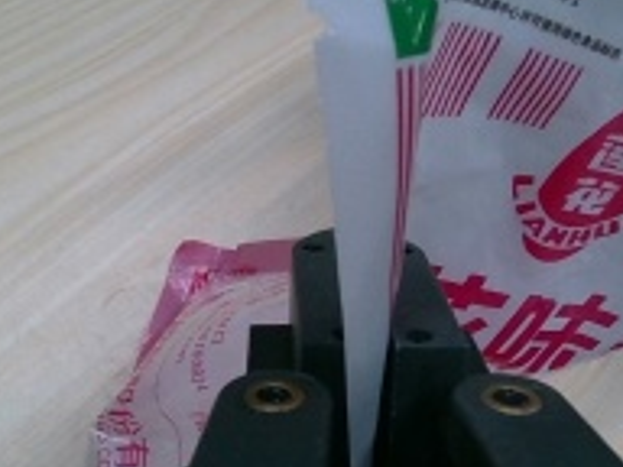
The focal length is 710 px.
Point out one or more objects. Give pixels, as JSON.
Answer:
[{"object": "printed packet", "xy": [572, 111]}]

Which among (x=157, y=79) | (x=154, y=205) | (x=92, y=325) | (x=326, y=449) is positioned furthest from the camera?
(x=157, y=79)

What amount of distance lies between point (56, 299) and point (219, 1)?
173mm

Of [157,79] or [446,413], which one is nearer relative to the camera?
[446,413]

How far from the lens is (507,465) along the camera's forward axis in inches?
2.47

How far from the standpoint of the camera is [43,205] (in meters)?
0.246

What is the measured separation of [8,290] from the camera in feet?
0.732

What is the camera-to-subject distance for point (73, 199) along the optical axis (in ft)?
0.818

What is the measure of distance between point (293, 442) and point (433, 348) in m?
0.022

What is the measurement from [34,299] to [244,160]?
9.5cm

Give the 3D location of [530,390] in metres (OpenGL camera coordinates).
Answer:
(0.024, -0.017, -0.075)

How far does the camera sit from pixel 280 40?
324 mm

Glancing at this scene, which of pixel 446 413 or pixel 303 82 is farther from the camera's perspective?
pixel 303 82

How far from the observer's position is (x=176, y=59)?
0.304 m

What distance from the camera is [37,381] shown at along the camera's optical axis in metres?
0.207

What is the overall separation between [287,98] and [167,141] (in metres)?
0.056

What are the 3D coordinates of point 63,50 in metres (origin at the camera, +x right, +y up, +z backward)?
(-0.102, 0.075, -0.295)

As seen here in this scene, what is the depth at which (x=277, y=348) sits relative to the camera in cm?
9.4
